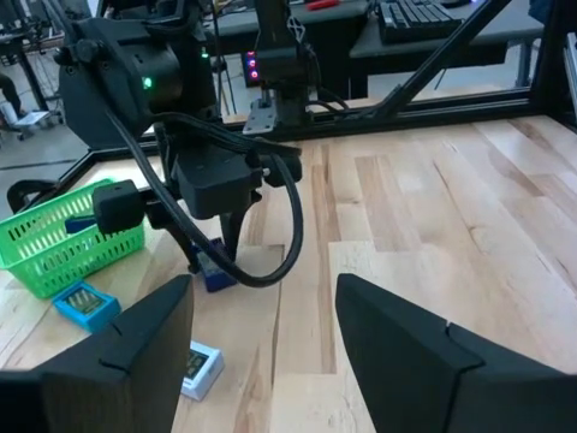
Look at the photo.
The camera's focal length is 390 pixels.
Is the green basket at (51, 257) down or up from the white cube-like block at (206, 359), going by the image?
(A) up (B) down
A
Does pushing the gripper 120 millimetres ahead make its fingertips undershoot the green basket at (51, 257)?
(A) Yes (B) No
A
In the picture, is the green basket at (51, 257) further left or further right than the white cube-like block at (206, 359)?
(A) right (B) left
B
